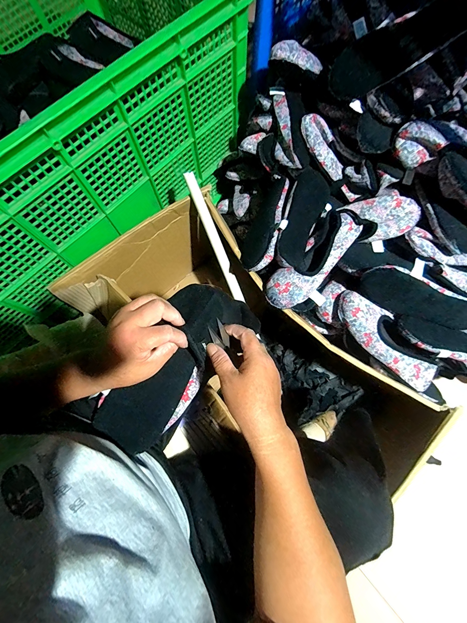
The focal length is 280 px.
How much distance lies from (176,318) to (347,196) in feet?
1.968

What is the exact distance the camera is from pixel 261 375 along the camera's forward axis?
32.0cm

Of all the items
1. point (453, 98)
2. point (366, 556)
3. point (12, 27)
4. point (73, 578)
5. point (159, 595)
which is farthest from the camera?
point (12, 27)

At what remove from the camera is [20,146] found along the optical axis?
1.472 feet

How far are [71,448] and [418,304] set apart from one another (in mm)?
644

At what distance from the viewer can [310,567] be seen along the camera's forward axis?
0.915 ft

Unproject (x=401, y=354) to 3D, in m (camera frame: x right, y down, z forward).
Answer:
(0.349, 0.090, 0.593)

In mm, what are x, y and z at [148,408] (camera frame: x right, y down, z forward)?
(-113, 129, 378)

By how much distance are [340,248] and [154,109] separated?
49.0 centimetres

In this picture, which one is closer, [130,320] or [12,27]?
[130,320]

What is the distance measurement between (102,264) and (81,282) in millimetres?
63

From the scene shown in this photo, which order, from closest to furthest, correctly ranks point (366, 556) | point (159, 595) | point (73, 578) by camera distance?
point (73, 578) → point (159, 595) → point (366, 556)

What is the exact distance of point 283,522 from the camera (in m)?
0.286

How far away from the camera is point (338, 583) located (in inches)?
11.14

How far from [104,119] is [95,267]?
0.973ft

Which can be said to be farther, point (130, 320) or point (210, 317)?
point (210, 317)

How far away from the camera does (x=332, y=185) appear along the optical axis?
2.277 ft

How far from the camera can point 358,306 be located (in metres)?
0.611

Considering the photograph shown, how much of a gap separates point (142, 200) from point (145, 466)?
615 mm

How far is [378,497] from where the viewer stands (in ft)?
1.107

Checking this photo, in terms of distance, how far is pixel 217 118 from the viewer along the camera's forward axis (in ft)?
2.515

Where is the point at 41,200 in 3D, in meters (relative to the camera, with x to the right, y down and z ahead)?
(-0.363, -0.210, 0.539)

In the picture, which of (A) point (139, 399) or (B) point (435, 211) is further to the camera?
(B) point (435, 211)
